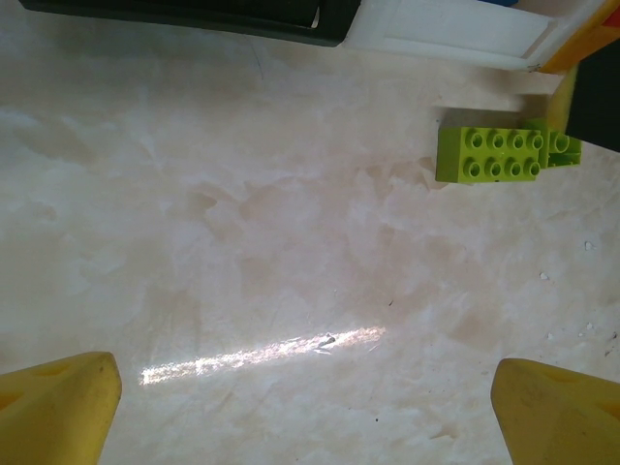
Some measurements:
Where along the depth axis is the surface at (160, 91), counting from the camera? [millimeters] -> 170 mm
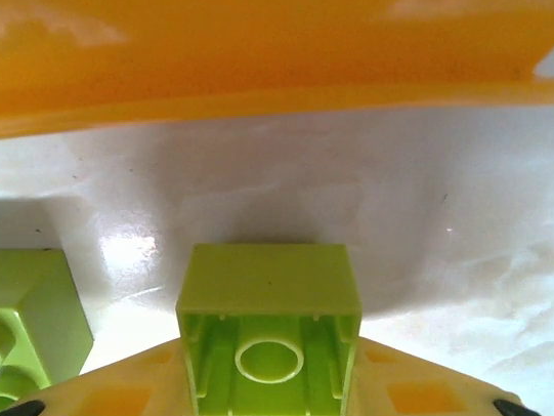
Where along the depth axis is the surface at (467, 98), counting from the camera? [millimeters] -> 74 mm
